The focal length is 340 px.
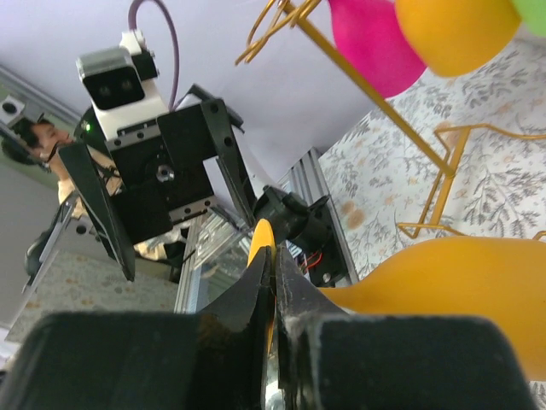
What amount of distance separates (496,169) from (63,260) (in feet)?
8.299

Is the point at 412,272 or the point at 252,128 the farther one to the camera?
the point at 252,128

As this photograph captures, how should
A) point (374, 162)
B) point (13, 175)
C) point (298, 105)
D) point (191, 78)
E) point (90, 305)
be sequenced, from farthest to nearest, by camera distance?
point (13, 175), point (90, 305), point (298, 105), point (191, 78), point (374, 162)

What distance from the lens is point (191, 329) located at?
0.033m

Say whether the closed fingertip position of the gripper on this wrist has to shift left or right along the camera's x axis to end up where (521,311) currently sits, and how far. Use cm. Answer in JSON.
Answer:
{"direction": "right", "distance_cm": 11.8}

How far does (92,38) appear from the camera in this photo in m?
0.652

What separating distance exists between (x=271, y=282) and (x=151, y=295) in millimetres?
2586

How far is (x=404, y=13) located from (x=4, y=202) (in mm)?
2678

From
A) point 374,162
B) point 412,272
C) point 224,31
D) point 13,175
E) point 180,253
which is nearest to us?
point 412,272

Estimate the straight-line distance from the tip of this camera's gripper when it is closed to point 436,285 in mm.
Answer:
90

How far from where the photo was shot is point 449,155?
0.479 m

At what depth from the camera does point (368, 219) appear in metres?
0.555

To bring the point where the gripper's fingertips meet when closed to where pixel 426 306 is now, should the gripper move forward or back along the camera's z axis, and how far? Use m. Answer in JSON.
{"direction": "forward", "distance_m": 0.019}

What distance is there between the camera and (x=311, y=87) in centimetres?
75.1

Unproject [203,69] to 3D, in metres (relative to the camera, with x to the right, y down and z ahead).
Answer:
(-0.156, -0.300, 0.715)

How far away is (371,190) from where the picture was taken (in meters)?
0.590

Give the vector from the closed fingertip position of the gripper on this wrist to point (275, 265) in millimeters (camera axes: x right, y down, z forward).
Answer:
(0, 1, -32)

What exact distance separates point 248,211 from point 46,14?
0.663 m

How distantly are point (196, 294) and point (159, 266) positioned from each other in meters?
1.953

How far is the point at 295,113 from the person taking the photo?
31.05 inches

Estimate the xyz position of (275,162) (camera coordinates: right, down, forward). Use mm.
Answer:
(-2, -120, 871)

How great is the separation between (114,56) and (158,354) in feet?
0.973

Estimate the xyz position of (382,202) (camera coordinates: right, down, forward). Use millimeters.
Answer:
(176, -10, 552)

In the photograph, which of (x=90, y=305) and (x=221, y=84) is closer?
(x=221, y=84)

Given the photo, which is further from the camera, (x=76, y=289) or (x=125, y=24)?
(x=76, y=289)

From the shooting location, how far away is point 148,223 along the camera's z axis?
0.299 meters

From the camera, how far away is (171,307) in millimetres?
2477
